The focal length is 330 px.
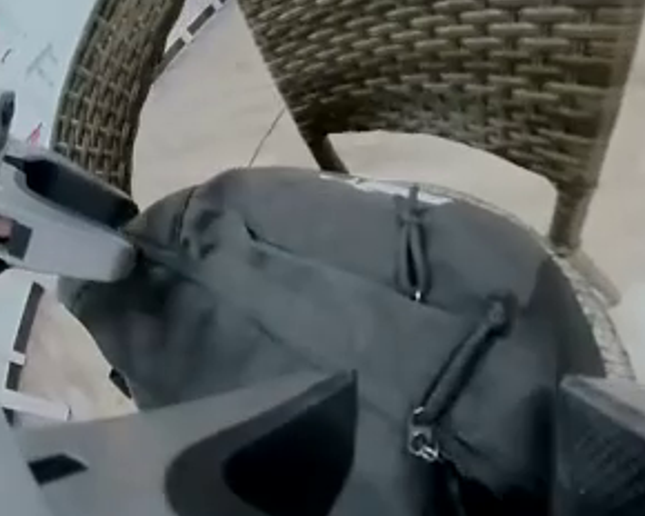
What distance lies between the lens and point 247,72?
1610mm

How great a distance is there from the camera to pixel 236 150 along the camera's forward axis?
4.280 ft

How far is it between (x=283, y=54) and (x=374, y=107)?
0.085 meters

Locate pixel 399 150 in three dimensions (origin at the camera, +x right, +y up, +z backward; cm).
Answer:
(20.1, 30.1, -89.3)

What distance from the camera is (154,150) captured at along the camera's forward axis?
5.919 ft

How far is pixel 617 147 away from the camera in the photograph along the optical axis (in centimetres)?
50.2

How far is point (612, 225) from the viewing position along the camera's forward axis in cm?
47.2

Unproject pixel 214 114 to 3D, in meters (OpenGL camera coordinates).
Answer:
(-0.537, 0.647, -1.570)

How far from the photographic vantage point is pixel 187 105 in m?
1.836

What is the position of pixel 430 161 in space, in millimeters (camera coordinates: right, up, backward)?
(270, 253, -821)

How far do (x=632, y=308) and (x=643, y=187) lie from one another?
0.856ft

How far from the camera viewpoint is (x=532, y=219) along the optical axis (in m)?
0.602

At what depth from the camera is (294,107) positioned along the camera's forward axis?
0.282 m

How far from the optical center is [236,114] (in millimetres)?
1444
